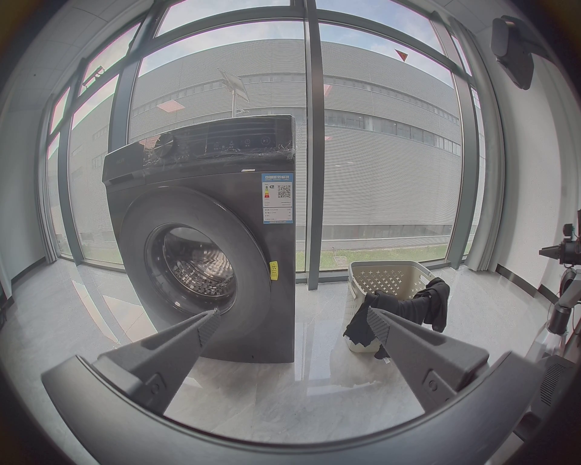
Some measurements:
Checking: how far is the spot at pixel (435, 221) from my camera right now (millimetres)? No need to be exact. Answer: ~1064 millimetres.
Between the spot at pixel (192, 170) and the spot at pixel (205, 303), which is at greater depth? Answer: The spot at pixel (205, 303).
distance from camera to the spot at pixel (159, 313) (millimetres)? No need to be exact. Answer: ~427 millimetres.
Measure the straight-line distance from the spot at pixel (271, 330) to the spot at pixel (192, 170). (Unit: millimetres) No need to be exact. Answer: ~497 millimetres.
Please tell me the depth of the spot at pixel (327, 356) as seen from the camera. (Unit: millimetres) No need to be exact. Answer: ~559 millimetres.
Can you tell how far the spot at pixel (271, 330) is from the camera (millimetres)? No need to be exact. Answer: ~451 millimetres.
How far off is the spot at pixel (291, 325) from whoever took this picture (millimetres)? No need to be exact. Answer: ~447 millimetres.
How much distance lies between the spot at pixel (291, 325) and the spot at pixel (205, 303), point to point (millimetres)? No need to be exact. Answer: ~288 millimetres.
